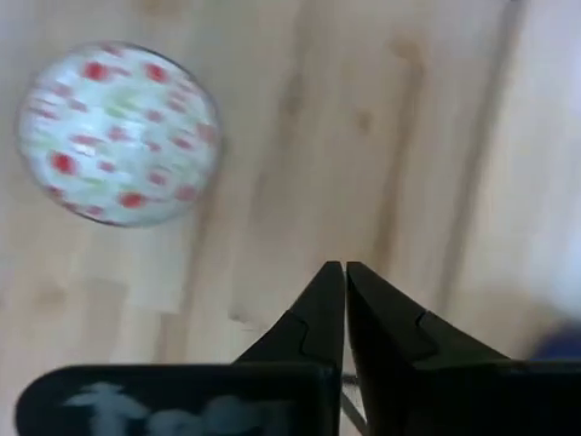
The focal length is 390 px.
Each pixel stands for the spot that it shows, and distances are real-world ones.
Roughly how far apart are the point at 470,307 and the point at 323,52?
9.70 inches

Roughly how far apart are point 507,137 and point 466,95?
0.176 metres

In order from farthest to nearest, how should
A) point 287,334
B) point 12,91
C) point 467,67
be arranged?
point 467,67 > point 12,91 > point 287,334

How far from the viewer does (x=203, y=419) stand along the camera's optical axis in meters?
0.035

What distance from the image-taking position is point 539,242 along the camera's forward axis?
0.776 ft

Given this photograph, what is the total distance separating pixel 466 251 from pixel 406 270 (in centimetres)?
15.6

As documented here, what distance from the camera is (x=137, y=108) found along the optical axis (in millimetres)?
311

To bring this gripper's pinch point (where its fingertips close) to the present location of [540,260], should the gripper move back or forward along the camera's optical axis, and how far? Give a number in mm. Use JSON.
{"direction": "forward", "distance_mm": 130}

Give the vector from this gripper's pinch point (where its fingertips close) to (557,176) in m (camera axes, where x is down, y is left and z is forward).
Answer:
(-0.045, -0.150, 0.127)

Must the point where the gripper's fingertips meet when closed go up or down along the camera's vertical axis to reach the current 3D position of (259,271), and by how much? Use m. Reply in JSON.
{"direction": "down", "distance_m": 0.029}

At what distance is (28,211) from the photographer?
0.313 meters

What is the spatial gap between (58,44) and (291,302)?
10.97 inches

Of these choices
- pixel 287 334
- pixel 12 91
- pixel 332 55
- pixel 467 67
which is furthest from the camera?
pixel 467 67

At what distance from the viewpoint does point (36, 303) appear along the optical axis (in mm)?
320

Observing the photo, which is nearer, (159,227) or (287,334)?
(287,334)

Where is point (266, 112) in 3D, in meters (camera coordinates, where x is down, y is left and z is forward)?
(-0.092, 0.020, 0.343)

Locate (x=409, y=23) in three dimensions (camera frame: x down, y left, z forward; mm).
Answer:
(-183, -113, 363)

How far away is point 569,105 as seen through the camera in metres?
0.233

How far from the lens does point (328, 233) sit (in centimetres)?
36.3

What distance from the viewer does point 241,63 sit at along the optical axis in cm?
33.6

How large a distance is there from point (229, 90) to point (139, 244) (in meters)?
0.148

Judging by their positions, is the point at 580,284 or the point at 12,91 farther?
the point at 12,91

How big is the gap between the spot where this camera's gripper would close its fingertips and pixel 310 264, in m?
0.255

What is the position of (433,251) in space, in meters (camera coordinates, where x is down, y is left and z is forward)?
(0.033, -0.144, 0.385)

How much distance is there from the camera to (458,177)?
384mm

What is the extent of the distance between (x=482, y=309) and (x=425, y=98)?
0.221m

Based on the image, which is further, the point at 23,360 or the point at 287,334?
the point at 23,360
